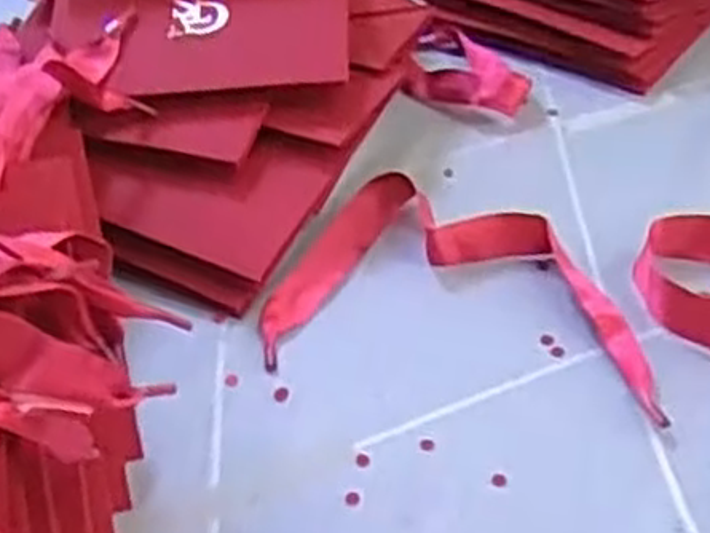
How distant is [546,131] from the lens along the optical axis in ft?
1.854

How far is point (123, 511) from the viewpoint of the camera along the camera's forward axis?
0.378 meters

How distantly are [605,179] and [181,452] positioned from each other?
248 mm

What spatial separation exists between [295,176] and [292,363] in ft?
0.289

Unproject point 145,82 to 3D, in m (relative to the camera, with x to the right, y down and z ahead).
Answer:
(-0.094, -0.083, 0.497)

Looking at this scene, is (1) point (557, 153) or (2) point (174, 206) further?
(1) point (557, 153)

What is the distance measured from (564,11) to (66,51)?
0.873ft

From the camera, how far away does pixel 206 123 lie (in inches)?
19.51

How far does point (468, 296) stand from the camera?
18.31 inches

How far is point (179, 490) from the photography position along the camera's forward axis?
1.270ft

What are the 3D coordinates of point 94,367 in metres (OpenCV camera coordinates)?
(-0.080, 0.031, 0.334)

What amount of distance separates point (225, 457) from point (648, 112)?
0.977 ft

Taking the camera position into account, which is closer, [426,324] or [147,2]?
[426,324]

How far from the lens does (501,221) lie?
47.1cm

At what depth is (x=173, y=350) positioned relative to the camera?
439 mm

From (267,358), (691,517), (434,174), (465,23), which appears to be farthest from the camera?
(465,23)

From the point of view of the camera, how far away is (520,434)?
0.405 meters

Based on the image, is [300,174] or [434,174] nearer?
[300,174]

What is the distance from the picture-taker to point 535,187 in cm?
52.9

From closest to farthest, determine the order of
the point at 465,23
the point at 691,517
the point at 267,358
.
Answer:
the point at 691,517, the point at 267,358, the point at 465,23

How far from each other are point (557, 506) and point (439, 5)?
349 millimetres

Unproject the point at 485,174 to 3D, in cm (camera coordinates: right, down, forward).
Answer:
(6.2, -4.4, 53.7)

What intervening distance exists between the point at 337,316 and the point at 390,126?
14.5 cm
